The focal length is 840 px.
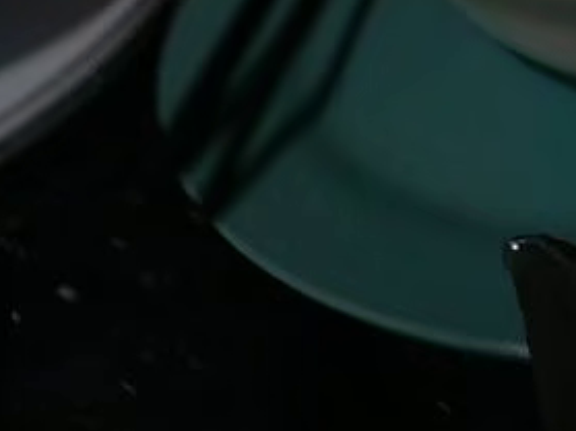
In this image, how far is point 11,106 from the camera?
259mm

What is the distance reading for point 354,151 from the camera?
0.193 m

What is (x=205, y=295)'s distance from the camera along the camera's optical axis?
0.194m

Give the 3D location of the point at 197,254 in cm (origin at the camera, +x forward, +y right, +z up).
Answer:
(20.3, -2.2, -0.9)

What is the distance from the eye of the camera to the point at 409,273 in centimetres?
16.2

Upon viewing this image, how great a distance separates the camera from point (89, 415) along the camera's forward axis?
0.603 feet

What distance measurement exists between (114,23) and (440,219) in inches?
5.64

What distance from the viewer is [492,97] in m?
0.192

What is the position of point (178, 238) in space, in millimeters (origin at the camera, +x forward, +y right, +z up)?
(209, -28, -6)

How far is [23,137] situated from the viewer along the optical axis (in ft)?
0.869

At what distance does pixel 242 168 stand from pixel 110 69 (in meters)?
0.093

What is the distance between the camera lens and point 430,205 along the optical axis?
0.176 m

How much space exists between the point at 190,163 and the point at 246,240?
0.109ft

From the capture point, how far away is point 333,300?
0.539 feet

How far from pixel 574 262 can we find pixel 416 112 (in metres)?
0.106

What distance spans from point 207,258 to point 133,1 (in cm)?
11.1

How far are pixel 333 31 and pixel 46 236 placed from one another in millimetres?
97

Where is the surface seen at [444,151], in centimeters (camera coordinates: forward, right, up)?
(18.6, 3.4, 1.4)
